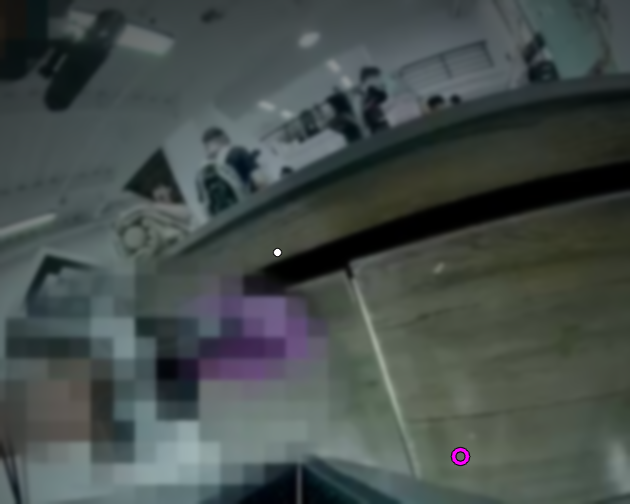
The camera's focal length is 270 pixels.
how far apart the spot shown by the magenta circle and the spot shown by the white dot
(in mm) 328
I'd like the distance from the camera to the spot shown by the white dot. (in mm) 259
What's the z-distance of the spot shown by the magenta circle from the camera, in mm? 249
